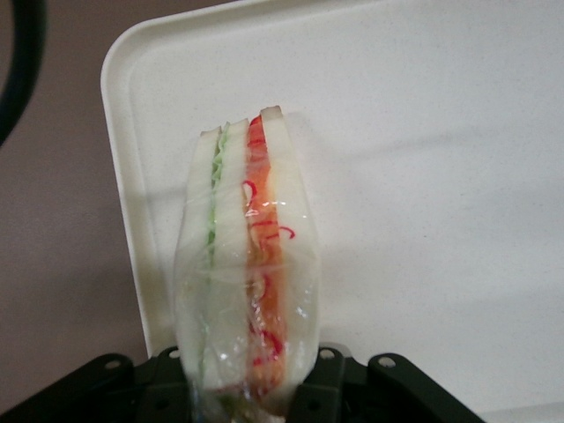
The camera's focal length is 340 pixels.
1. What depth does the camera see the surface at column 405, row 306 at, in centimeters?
Around 19.0 cm.
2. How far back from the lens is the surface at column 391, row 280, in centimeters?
19.1 cm from the camera.
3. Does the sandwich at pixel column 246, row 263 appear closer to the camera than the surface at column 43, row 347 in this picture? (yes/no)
yes
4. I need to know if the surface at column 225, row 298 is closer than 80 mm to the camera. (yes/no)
no
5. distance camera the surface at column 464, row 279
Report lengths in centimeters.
I'd estimate 18.8 cm.
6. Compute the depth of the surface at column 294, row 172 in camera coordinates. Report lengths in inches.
Estimated at 5.4 in.
